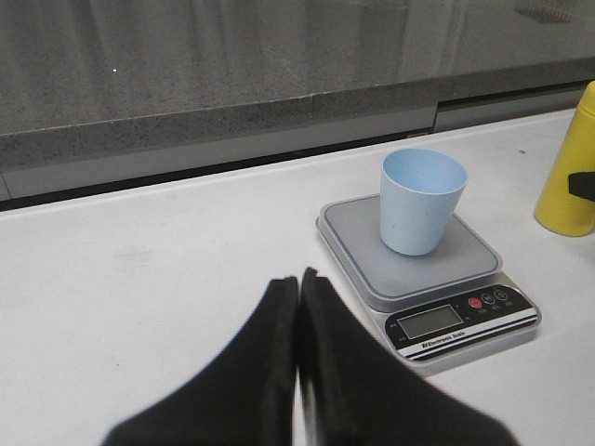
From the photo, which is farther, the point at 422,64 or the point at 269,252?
the point at 422,64

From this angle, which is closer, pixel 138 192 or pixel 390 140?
pixel 138 192

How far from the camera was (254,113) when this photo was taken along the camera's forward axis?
56.9 centimetres

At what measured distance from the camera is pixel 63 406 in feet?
1.139

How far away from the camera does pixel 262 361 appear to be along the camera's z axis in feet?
0.254

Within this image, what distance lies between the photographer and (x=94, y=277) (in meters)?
0.454

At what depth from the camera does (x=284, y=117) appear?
58.7 centimetres

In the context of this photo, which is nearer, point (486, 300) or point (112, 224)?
point (486, 300)

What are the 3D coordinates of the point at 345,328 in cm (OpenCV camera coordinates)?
(0.9, 2.5, 9.1)

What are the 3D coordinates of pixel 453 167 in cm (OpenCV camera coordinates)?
(14.2, -3.2, 42.0)

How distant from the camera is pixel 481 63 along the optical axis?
698 mm

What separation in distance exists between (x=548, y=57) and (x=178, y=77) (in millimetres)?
574

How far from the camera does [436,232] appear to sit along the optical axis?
41.8 centimetres

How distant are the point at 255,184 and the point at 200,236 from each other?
0.118 meters

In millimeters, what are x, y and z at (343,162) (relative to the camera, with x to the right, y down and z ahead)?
(64, -57, 643)

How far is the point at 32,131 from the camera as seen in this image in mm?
489

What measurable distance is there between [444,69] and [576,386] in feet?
1.511

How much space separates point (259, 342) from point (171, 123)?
19.31 inches

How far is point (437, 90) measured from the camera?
0.663 metres

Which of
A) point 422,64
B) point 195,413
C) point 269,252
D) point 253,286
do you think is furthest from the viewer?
point 422,64

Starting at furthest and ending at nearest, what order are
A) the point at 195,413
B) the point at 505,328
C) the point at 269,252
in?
the point at 269,252, the point at 505,328, the point at 195,413

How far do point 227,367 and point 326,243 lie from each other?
40.8cm

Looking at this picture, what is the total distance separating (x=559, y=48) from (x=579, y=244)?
420mm
